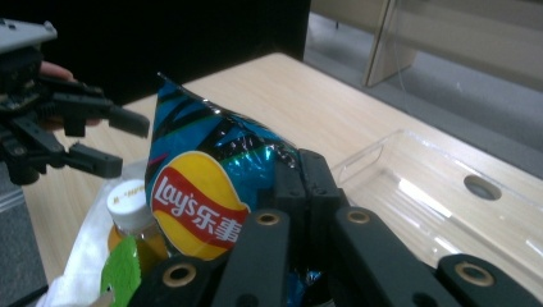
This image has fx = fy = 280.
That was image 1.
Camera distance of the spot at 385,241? 6.2 centimeters
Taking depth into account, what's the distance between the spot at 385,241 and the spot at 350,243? 0.8 centimeters
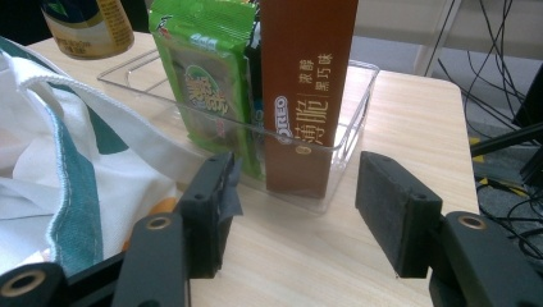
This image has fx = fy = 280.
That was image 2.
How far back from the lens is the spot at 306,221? 24.4 centimeters
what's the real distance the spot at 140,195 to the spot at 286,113 11.7 centimeters
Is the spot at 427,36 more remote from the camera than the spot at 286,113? yes
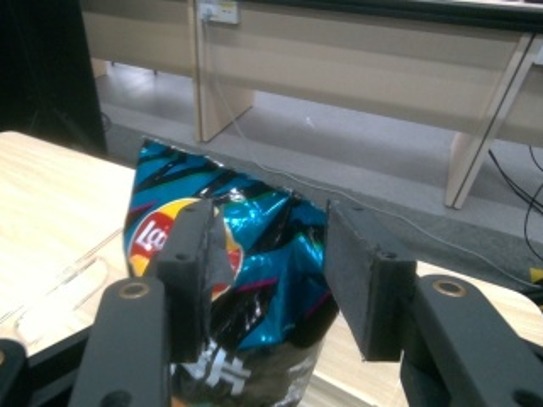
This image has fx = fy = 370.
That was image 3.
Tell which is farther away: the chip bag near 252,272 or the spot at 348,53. the spot at 348,53
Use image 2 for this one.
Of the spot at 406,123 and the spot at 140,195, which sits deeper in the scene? the spot at 406,123
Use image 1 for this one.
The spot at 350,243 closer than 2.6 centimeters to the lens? no
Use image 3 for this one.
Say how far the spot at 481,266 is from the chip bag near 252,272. 144.5 centimeters
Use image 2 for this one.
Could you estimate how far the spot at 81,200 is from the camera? 10.7 centimeters
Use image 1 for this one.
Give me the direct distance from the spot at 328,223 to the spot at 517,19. 163.2 centimeters
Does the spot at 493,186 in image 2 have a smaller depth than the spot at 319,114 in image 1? no
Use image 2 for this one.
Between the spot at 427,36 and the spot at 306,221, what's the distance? 152.2 centimeters
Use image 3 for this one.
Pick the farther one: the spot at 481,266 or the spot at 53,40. the spot at 481,266
